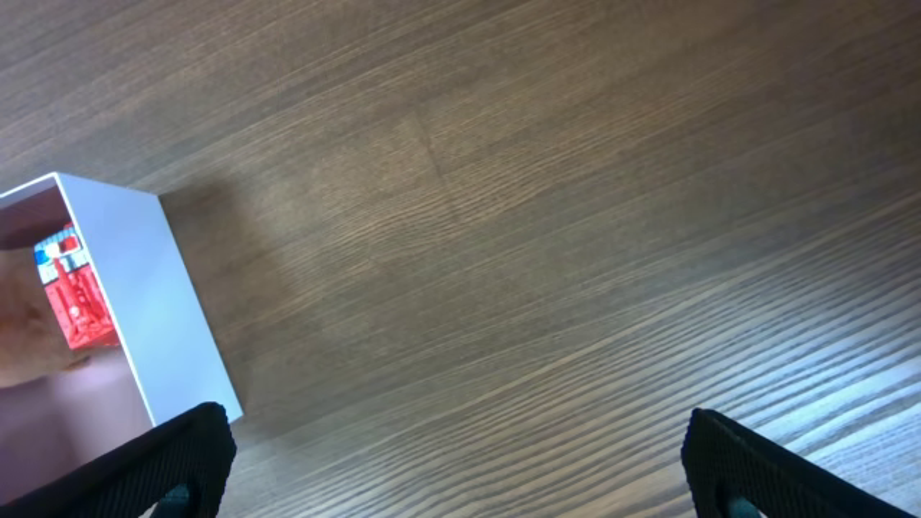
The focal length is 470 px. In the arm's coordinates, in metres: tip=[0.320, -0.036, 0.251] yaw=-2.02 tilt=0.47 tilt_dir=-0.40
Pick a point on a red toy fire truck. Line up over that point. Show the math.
Red toy fire truck: at (62, 259)
Where the gripper would land: (466, 316)
Gap right in the image ≈ -0.262 m
Gap up in the image ≈ 0.040 m
Image right, in the arm's axes = (cos(yaw), sin(yaw)) = (cos(-2.02), sin(-2.02)) = (-0.434, -0.901)
Image up, in the arm's axes = (-sin(yaw), cos(yaw)) = (0.901, -0.434)
Move = gap right × image right + gap up × image up = -0.262 × (-0.434, -0.901) + 0.040 × (0.901, -0.434) = (0.150, 0.219) m
Goal = tip + move = (0.320, -0.036) + (0.150, 0.219) = (0.470, 0.183) m
Distance to move = √(0.150² + 0.219²) = 0.265 m
Lined up before the move (within 0.02 m)? 0.265 ≥ 0.02, so no
